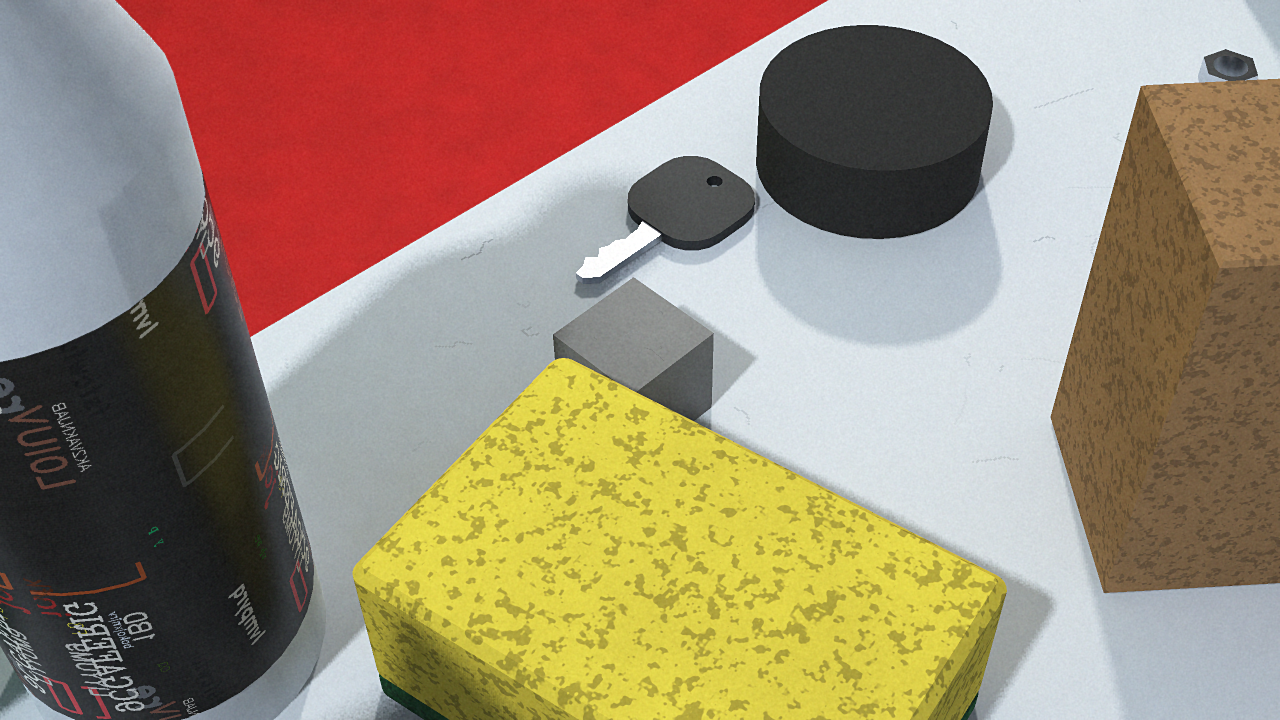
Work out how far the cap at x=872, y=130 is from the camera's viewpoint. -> 379 mm
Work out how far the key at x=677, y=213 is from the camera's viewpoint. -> 388 mm
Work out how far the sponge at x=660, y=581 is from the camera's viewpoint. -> 271 mm
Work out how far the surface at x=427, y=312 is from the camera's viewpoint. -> 371 mm
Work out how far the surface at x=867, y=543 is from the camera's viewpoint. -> 275 mm
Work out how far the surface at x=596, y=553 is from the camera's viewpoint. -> 275 mm
